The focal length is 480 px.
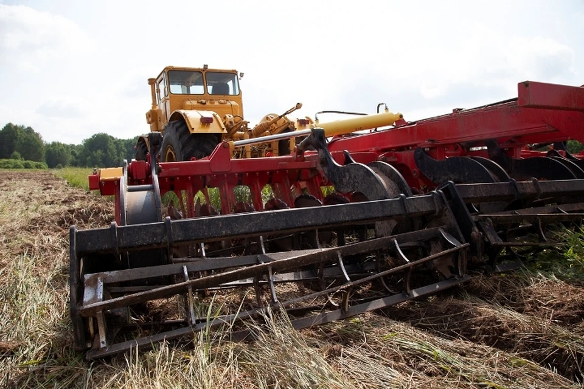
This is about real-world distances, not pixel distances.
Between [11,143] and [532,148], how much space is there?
3439 inches

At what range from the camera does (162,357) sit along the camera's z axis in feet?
6.83

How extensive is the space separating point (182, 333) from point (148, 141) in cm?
165

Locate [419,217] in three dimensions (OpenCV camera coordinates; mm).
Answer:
(838, 150, 3184)

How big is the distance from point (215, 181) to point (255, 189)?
0.37m

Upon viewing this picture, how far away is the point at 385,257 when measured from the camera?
338cm

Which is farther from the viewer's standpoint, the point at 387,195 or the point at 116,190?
the point at 116,190

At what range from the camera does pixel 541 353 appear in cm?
208

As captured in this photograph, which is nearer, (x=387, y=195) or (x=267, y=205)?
(x=387, y=195)

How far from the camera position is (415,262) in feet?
8.62

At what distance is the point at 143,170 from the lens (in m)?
3.78

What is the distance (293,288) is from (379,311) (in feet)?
2.69

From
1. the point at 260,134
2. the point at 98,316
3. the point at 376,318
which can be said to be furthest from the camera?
the point at 260,134

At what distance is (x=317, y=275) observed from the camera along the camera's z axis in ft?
9.39

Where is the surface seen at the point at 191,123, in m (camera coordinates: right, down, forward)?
(-1.40, -1.00, 6.79)

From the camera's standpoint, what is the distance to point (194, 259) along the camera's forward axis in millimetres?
2648

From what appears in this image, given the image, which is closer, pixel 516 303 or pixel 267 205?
pixel 516 303

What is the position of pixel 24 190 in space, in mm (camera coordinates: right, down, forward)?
(-7993, -118, 14469)

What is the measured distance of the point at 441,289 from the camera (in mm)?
2746

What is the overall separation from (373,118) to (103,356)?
4.31 m

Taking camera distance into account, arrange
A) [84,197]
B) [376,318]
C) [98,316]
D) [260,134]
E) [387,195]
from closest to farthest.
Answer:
[98,316] < [376,318] < [387,195] < [260,134] < [84,197]

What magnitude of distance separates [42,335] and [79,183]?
14.6 m

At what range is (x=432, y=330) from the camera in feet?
7.93
